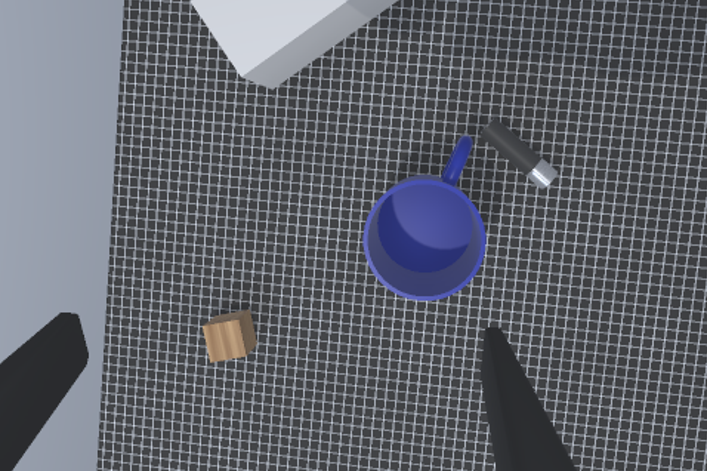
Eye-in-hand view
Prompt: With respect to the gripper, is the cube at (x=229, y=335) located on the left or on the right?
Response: left

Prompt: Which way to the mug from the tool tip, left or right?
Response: right

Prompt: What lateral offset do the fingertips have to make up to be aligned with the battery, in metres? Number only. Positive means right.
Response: +0.118

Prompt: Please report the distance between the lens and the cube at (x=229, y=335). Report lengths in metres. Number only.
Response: 0.470

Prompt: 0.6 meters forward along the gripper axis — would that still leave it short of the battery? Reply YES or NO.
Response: NO

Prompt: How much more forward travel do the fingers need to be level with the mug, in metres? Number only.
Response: 0.306

